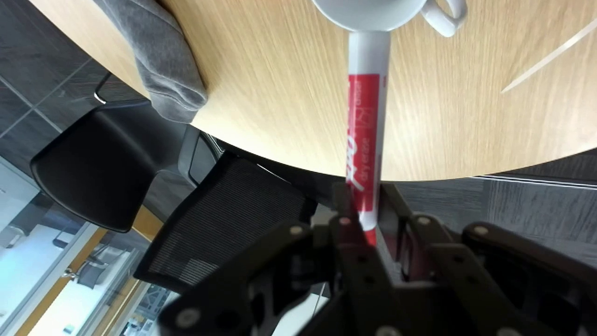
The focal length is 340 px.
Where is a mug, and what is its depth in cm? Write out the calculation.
Location: (361, 15)
Edge pixels: (328, 18), (464, 18)
Apparent size = 464 − 328 = 136 px
True size ≈ 10.1 cm
Distance from the camera = focal length × true size / apparent size = 340 × 10.1 / 136 = 25.2 cm
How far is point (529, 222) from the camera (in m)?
1.648
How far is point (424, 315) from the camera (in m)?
0.085
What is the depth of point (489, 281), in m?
0.089
